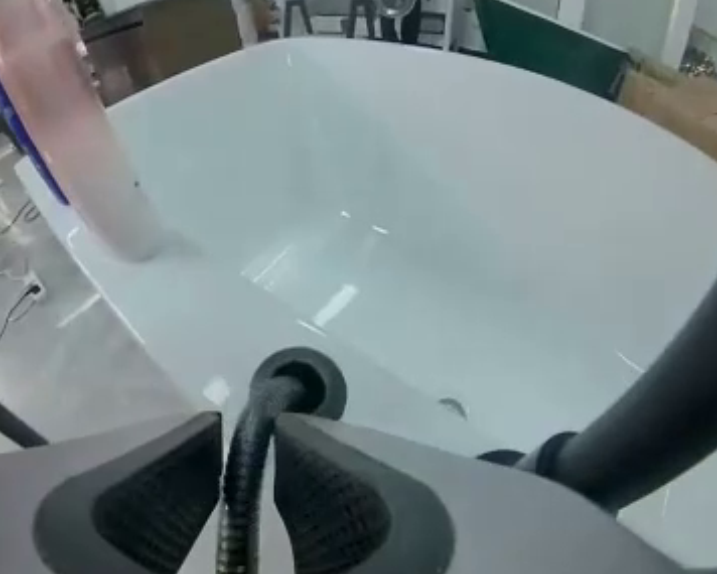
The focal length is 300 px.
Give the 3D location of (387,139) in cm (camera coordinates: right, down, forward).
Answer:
(8.3, -34.6, 71.1)

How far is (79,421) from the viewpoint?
0.547m

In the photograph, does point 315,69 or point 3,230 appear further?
point 3,230

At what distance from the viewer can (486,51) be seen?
257.9 cm

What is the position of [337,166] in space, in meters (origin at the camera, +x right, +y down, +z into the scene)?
(-0.045, -0.324, 0.802)

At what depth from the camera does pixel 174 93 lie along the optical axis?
1.569ft

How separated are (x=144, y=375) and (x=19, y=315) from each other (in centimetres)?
66.8

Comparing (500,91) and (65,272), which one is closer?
(500,91)

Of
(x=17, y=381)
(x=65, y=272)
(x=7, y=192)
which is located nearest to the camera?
(x=17, y=381)

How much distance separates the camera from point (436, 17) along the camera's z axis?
7.242ft

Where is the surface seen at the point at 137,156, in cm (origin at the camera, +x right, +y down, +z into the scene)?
(-40.7, -25.8, 45.1)

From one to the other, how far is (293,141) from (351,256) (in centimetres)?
34.3

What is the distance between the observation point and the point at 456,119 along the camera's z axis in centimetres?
61.5

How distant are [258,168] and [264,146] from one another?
0.194 ft

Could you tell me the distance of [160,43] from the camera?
82.7cm

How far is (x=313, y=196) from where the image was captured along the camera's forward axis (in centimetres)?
85.4

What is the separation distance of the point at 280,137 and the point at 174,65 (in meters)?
0.781

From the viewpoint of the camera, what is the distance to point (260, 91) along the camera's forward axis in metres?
0.641

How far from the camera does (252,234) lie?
727 millimetres

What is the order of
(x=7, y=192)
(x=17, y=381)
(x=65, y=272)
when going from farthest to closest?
(x=7, y=192)
(x=65, y=272)
(x=17, y=381)

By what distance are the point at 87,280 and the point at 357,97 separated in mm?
1079

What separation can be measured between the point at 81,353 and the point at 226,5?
1.553 m

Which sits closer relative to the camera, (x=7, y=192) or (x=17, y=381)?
(x=17, y=381)
